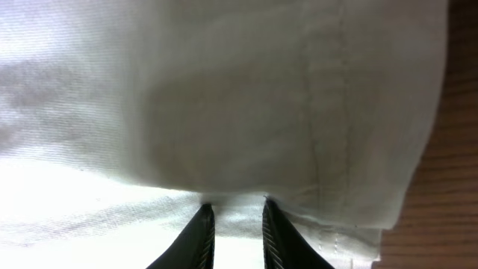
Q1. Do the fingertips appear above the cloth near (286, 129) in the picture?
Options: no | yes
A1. no

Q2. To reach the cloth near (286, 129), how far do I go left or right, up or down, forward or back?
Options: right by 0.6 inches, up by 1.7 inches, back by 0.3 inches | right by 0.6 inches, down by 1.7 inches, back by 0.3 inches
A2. right by 0.6 inches, up by 1.7 inches, back by 0.3 inches

